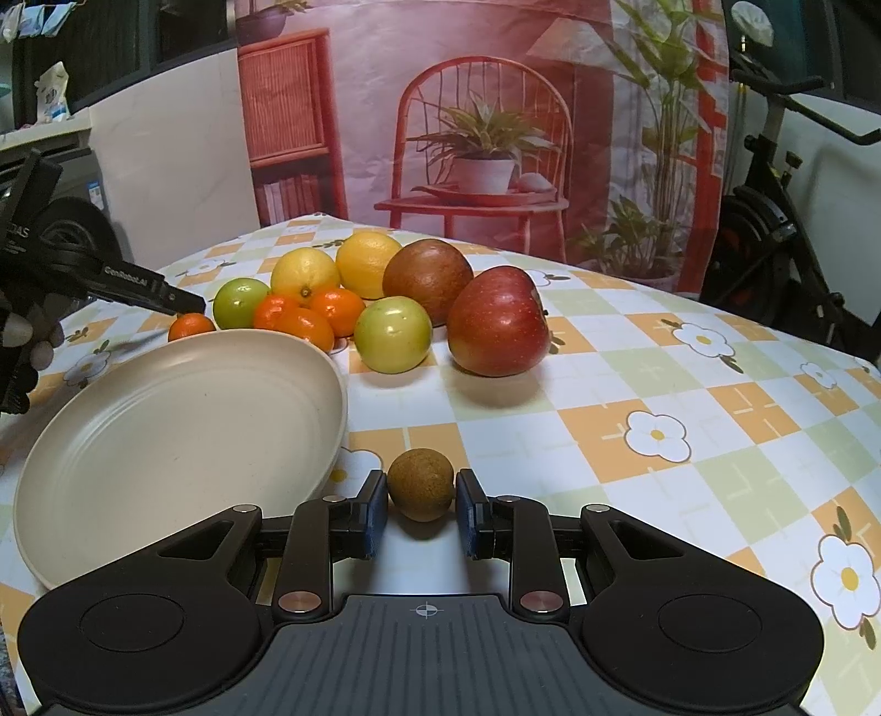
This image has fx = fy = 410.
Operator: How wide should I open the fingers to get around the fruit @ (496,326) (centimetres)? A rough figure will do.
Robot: 5 centimetres
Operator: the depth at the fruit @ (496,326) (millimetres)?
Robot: 207 millimetres
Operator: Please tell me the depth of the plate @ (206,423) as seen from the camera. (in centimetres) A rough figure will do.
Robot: 21 centimetres
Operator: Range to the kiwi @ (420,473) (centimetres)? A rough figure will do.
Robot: 14 centimetres
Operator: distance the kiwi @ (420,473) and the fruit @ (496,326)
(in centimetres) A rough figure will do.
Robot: 10 centimetres
